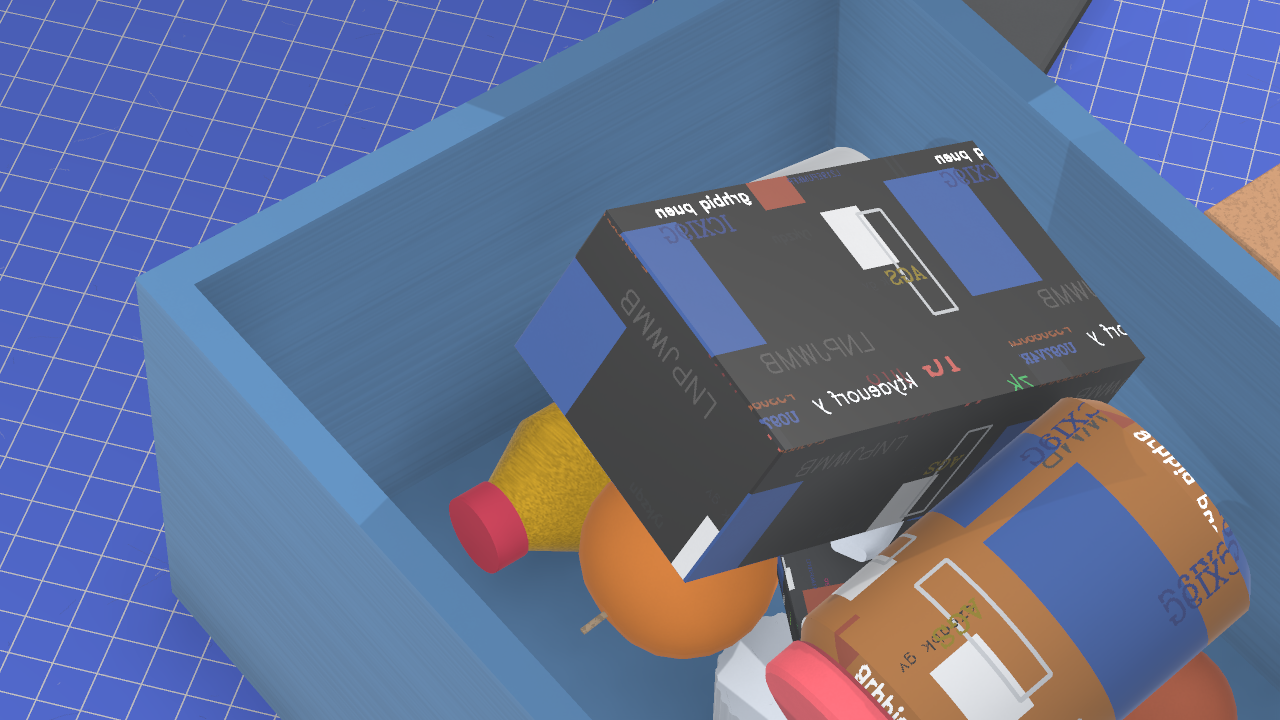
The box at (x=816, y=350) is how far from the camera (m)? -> 1.27m
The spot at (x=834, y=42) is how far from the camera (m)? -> 1.52m
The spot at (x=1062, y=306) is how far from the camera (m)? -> 1.35m
